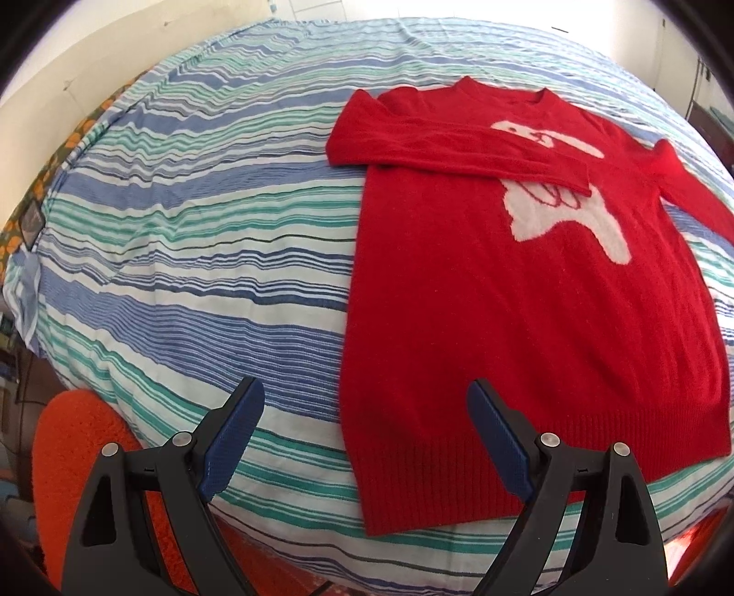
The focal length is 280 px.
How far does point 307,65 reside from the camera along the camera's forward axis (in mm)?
468

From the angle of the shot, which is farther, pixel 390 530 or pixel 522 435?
pixel 390 530

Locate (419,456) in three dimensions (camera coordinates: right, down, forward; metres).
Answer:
(0.027, 0.077, 0.125)

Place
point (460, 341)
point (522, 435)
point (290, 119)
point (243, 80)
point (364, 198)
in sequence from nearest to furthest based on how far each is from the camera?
point (522, 435)
point (460, 341)
point (364, 198)
point (290, 119)
point (243, 80)

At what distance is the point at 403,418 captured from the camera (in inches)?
5.32

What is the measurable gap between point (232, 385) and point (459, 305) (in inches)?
5.80

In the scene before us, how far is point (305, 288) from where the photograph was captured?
18.6cm

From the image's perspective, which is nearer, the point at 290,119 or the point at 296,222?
the point at 296,222

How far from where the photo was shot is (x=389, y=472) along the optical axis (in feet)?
0.405

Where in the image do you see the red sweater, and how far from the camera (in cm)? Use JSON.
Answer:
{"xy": [526, 312], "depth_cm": 15.1}

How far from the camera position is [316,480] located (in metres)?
0.125

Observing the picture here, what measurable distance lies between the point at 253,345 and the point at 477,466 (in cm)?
15.0

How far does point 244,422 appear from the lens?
0.288 feet

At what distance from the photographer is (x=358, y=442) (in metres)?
0.133

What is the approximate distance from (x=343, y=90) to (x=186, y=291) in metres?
0.375

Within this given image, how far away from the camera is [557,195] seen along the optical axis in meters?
0.191

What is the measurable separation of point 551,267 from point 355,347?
0.466 feet

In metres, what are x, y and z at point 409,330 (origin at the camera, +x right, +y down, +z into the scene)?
(0.025, 0.015, 0.158)
